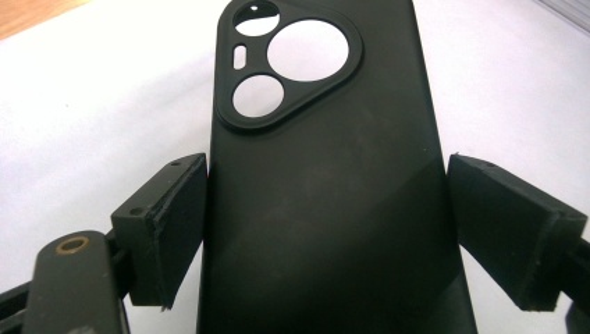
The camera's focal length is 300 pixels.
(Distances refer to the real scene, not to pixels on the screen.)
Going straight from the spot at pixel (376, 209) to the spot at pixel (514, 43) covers 22.9 cm.
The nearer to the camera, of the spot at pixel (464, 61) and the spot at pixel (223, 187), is the spot at pixel (223, 187).
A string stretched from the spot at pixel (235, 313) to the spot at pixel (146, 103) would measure 14.5 cm.
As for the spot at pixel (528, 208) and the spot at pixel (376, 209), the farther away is the spot at pixel (376, 209).
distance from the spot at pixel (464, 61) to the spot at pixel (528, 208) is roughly 18.8 cm
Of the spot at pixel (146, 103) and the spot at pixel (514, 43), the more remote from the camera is the spot at pixel (514, 43).
